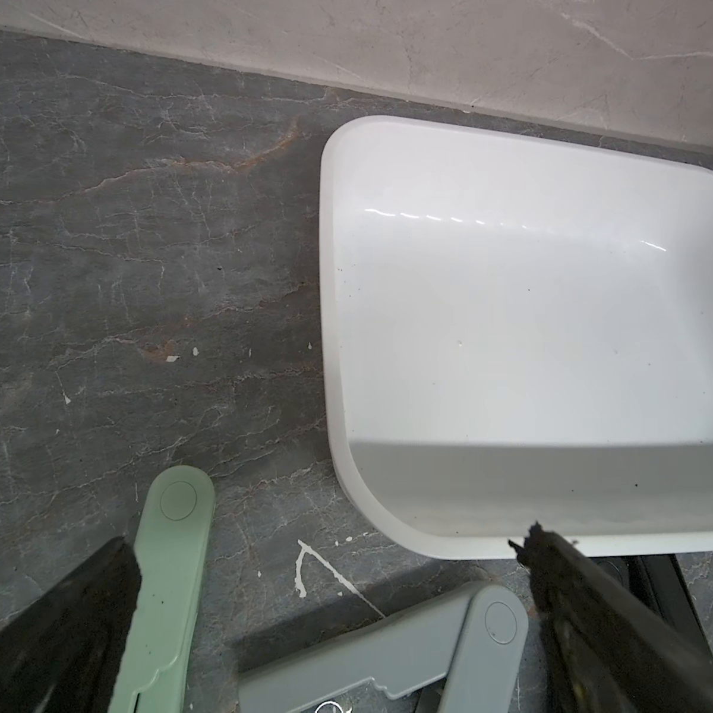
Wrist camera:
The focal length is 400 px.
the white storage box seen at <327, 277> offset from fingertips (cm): left 0, then up 2, then forward 13
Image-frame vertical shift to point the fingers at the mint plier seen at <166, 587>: down
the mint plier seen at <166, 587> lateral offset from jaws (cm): left 7
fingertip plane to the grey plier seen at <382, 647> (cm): 4
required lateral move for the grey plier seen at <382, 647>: right
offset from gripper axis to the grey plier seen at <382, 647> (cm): right 2, then down 11
